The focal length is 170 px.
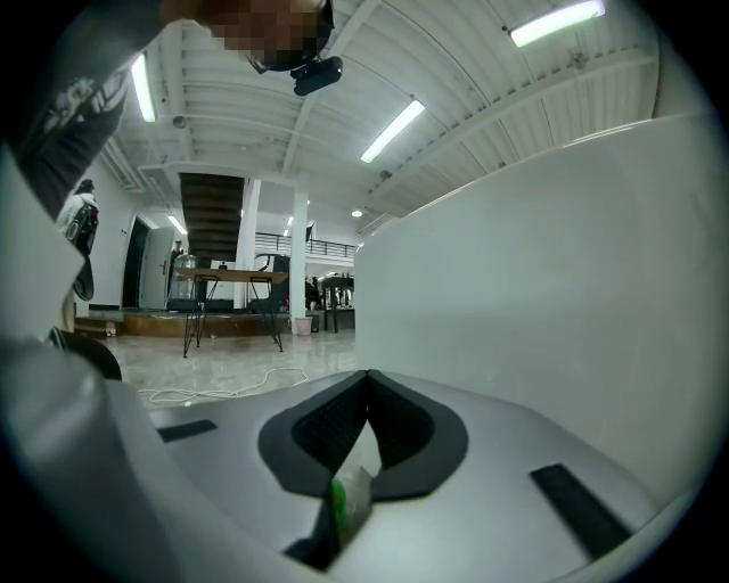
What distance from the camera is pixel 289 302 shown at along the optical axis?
2697 mm

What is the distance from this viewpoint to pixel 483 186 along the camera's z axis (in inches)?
6.29

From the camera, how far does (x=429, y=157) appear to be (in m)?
2.424

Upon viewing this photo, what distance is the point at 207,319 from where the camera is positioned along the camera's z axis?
74.61 inches

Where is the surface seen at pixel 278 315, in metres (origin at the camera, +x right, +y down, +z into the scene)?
(-1.415, 0.462, 2.573)

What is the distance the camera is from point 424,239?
23.2 centimetres

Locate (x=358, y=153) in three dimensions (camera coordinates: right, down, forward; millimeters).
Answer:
(-147, -2336, 2557)

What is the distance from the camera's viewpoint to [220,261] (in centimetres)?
278.1

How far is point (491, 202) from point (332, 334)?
264.9 cm

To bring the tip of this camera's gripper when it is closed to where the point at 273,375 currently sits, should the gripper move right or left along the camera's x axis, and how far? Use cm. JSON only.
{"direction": "left", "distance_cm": 59.4}

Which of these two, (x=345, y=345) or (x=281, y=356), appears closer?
(x=281, y=356)

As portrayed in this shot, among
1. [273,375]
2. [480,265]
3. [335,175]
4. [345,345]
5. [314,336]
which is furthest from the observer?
[335,175]

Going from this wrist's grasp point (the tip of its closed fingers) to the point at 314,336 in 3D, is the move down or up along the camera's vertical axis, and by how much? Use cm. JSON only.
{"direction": "down", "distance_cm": 66.5}

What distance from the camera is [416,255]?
24.4 centimetres

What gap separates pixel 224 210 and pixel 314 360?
387.5 cm

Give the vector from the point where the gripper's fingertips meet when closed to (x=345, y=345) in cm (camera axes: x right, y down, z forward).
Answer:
(-22.5, 59.4, 173.6)

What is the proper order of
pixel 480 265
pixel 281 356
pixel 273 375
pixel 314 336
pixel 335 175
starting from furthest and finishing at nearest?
pixel 335 175 → pixel 314 336 → pixel 281 356 → pixel 273 375 → pixel 480 265

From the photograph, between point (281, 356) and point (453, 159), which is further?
point (453, 159)

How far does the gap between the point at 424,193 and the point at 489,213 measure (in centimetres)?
435.9

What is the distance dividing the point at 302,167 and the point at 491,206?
370.6 centimetres

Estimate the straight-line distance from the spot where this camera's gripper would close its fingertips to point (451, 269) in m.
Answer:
0.164

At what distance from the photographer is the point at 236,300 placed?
7.786 ft

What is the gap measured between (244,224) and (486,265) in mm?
3461

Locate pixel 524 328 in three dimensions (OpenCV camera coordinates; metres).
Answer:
(0.154, 0.040, 0.131)

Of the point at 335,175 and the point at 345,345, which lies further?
the point at 335,175

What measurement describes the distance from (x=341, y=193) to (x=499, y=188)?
3874mm

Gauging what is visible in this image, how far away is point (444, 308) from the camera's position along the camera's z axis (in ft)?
0.679
